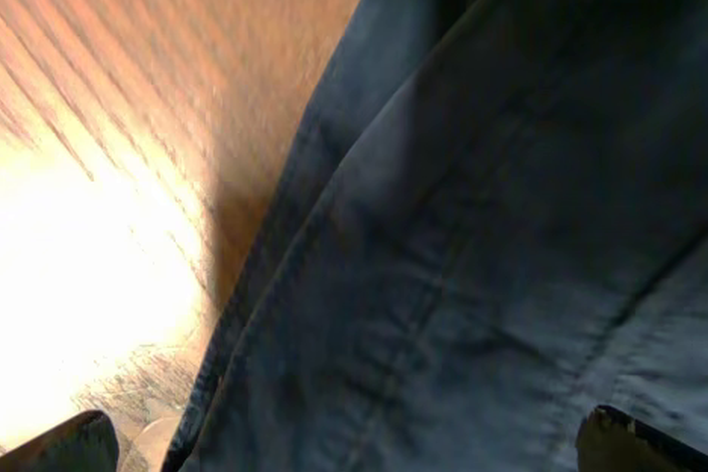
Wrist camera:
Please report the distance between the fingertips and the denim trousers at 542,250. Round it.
4 inches

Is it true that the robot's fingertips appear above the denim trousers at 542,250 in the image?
no

